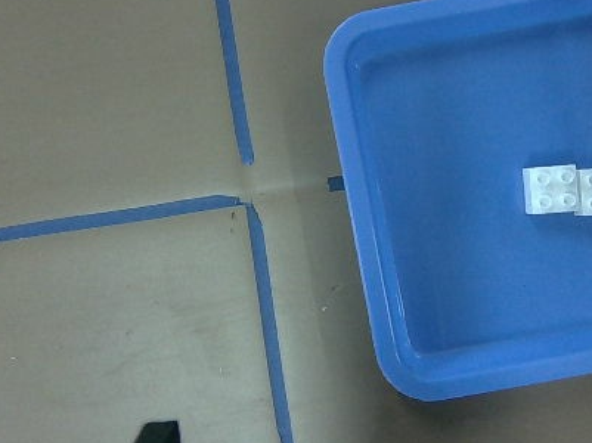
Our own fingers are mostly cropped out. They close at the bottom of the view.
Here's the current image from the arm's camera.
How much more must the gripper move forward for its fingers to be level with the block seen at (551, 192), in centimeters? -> 31.2 cm or so.
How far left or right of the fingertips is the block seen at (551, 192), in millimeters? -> 132 mm to the right, more or less.
